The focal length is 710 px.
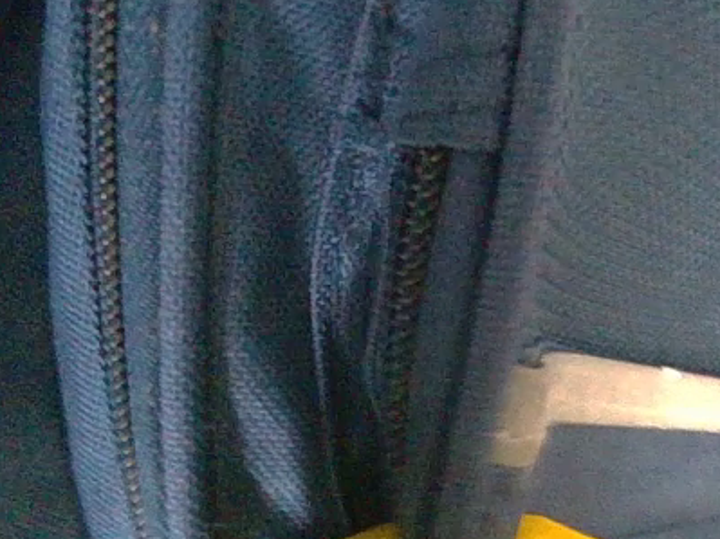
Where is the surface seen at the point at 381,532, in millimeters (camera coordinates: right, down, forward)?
(3, 31, 83)

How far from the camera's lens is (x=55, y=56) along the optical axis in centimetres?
8.6

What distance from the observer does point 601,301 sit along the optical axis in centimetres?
8.9

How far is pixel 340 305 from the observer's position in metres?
0.087

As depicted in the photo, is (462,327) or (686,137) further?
(686,137)

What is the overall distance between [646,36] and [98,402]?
0.085 meters

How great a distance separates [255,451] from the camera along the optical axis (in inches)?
3.62

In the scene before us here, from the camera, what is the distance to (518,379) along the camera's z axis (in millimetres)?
73

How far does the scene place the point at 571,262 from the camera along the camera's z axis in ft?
0.277

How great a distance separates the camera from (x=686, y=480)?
4.40 inches

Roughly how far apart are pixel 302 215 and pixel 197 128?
1.5 cm

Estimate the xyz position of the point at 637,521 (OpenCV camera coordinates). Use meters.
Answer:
(0.045, 0.041, 0.108)

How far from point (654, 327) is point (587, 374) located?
16mm

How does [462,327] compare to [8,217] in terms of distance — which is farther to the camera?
[8,217]

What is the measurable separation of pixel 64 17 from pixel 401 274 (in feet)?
0.158

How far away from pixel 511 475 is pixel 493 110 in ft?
0.122

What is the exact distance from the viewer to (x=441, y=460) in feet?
0.231

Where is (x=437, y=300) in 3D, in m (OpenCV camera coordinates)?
(0.008, 0.003, 0.072)

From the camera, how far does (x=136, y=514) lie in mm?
101

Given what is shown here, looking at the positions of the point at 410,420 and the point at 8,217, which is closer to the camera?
the point at 410,420
